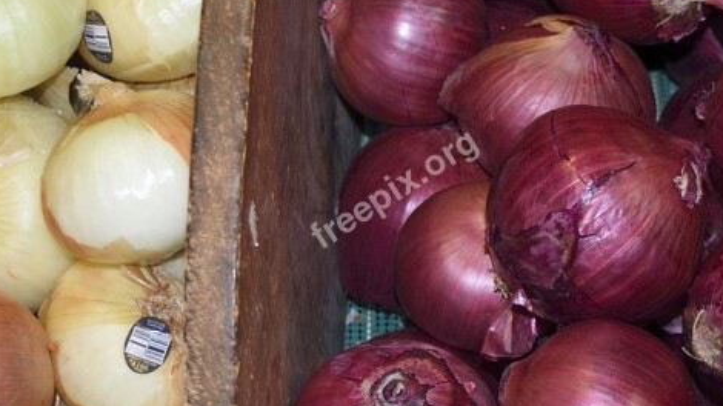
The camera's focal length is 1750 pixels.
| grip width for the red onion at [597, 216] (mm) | 84 |
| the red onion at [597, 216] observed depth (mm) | 669 |
